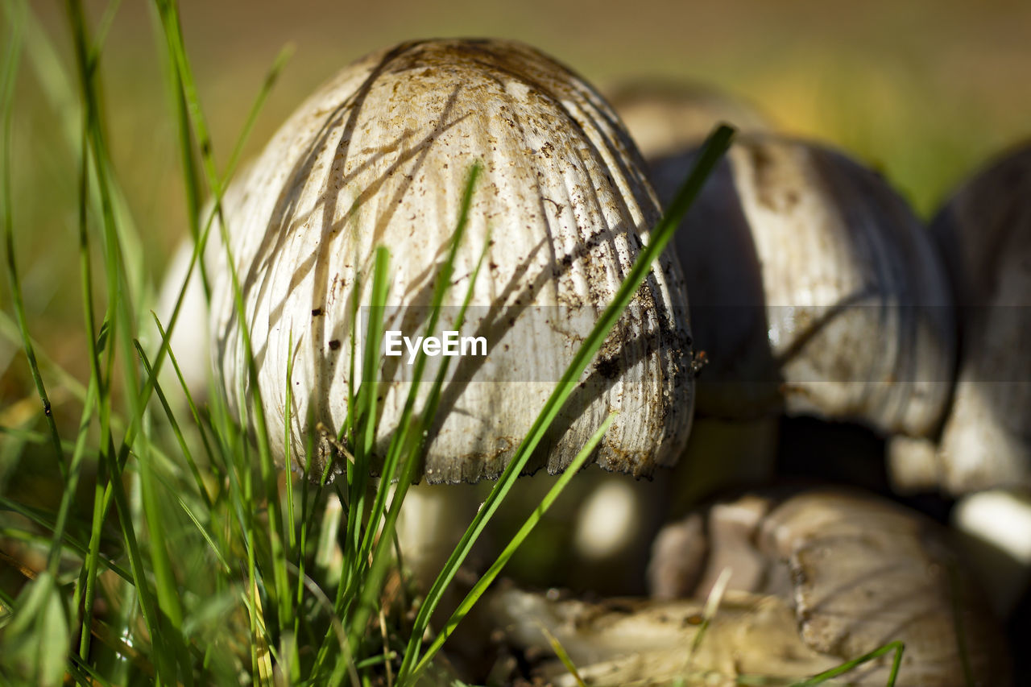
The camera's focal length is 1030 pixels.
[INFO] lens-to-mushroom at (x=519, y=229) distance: 10.7 cm
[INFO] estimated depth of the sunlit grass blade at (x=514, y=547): 10.2 cm
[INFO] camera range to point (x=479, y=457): 10.6 cm
